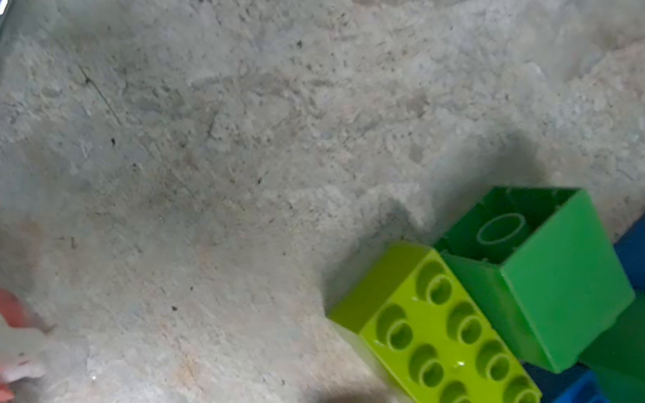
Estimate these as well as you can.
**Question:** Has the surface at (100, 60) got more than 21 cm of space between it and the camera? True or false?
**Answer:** false

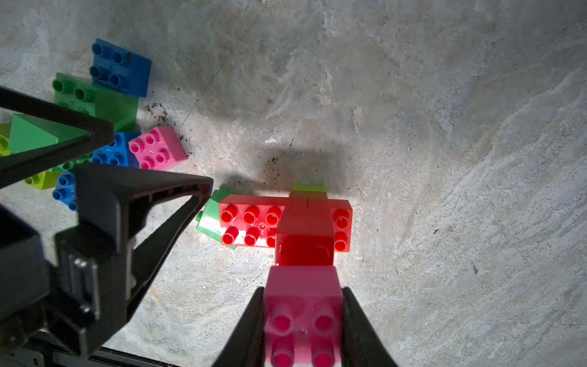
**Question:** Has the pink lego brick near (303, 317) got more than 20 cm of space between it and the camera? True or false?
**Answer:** false

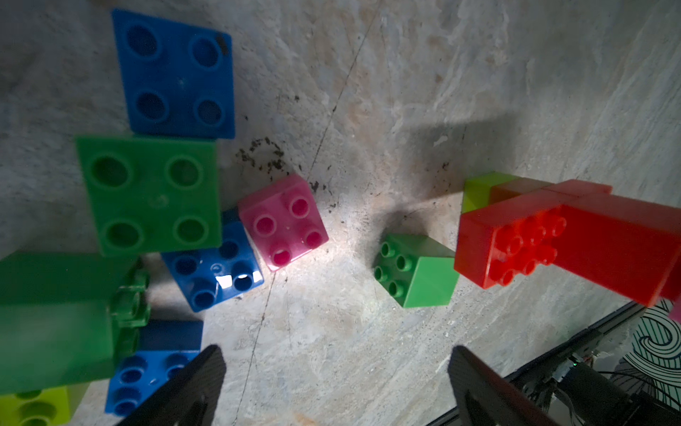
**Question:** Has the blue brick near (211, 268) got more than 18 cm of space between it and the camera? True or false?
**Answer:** false

